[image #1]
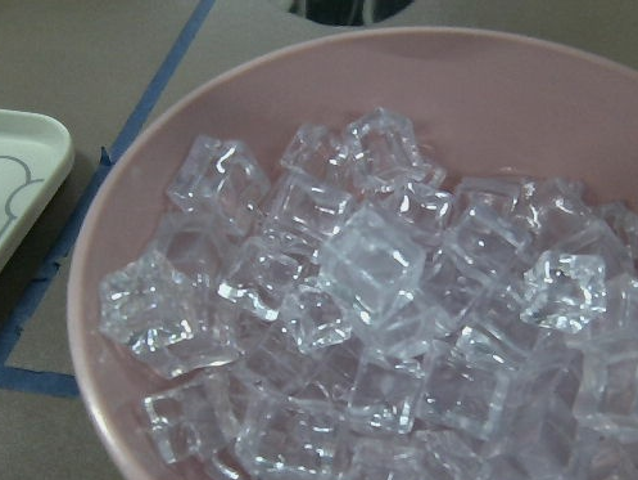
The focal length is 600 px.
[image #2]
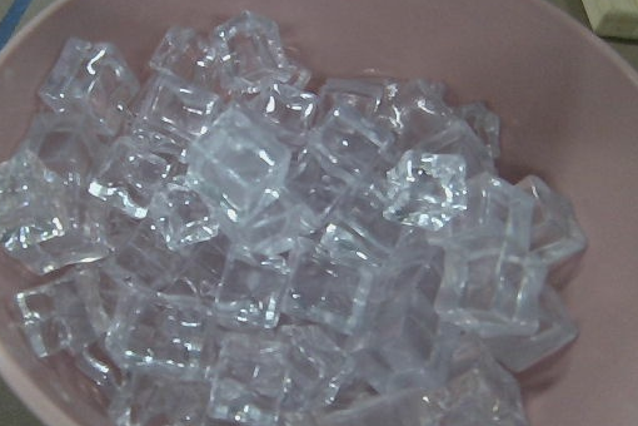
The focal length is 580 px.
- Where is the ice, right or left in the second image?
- right
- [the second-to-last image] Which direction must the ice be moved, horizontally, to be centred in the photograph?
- left
